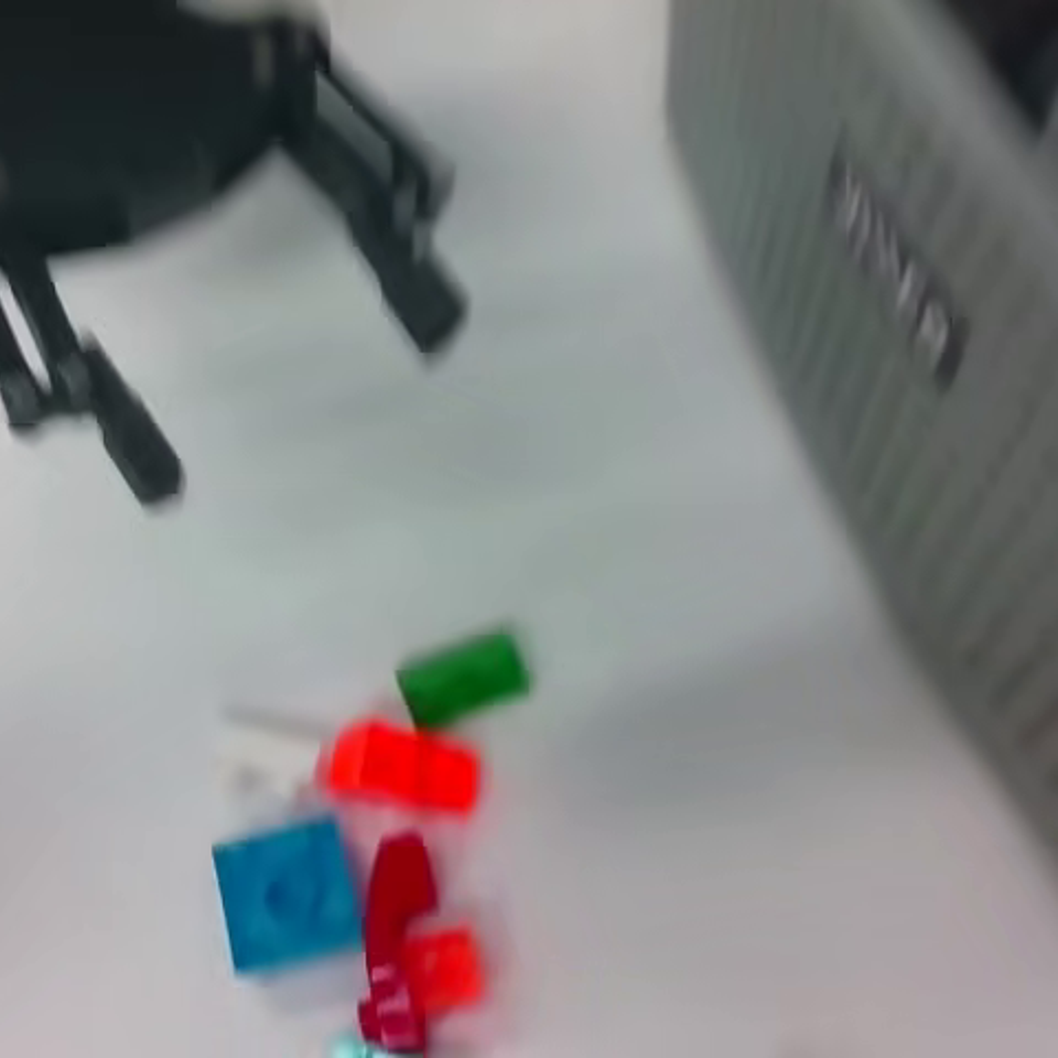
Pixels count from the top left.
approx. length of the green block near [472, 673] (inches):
1.2
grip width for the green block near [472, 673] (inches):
0.7
